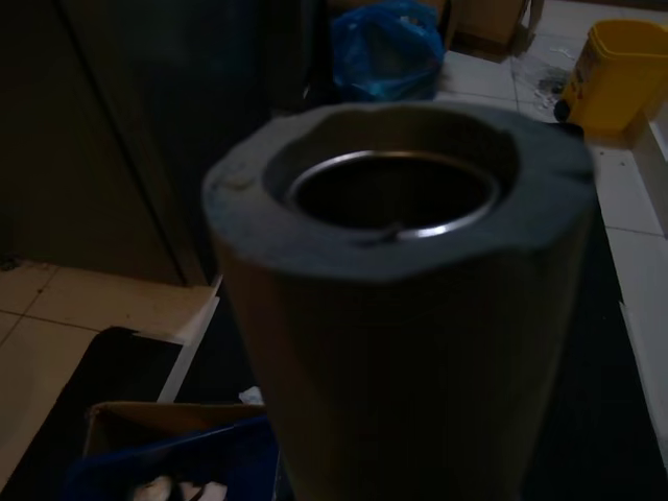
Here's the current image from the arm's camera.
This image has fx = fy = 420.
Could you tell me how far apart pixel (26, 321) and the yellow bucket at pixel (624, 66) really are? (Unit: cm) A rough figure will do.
157cm.
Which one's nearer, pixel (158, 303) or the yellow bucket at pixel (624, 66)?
Pixel (158, 303).
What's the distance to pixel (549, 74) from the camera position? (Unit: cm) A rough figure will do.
151cm.
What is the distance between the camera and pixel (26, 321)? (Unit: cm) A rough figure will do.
87cm.
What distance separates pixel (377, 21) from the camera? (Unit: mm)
1130mm.
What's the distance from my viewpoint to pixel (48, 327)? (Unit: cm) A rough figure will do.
86cm.
